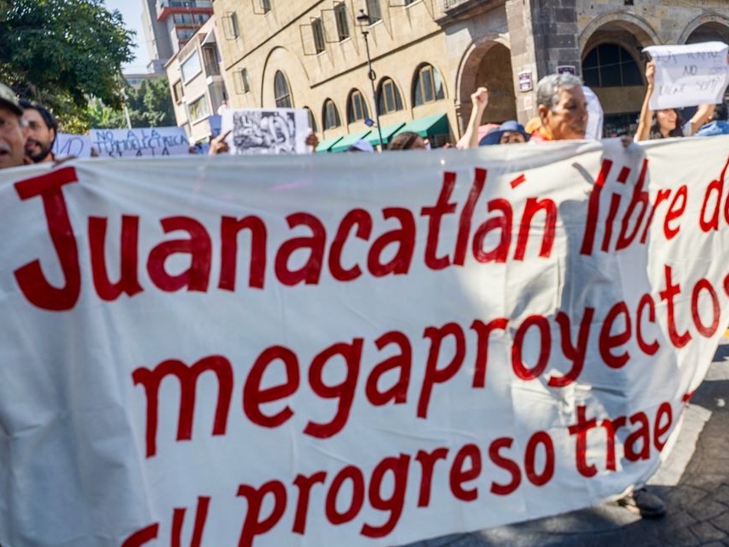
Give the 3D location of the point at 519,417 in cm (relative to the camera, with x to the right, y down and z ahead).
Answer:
(64, 58, 251)

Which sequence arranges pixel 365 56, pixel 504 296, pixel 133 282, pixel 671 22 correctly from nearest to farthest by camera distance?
pixel 133 282 → pixel 504 296 → pixel 671 22 → pixel 365 56

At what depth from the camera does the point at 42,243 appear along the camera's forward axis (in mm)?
2002

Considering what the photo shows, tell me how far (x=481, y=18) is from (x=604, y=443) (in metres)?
19.2

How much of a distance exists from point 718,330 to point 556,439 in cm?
106

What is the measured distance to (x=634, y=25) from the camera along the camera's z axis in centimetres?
1867

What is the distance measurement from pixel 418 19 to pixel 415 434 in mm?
22488

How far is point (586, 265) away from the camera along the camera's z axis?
104 inches

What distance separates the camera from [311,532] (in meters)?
2.27

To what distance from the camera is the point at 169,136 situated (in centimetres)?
1435

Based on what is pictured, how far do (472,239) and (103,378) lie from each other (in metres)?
1.38

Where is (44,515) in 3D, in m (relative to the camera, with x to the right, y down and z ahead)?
(-0.94, 0.72, 1.99)

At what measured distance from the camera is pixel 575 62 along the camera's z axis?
17716 mm

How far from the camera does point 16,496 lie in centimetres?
195

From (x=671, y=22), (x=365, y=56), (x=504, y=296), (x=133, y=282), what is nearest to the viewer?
(x=133, y=282)

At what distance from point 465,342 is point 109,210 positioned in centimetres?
133

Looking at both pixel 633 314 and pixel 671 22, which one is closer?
pixel 633 314

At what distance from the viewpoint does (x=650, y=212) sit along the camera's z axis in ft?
9.03

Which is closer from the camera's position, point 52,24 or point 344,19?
point 52,24

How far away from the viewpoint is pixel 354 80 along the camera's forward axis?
28.4m

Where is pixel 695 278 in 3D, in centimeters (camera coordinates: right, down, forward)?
(157, 2, 286)

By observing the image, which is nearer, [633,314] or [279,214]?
[279,214]

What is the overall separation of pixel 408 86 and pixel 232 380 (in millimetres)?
23481
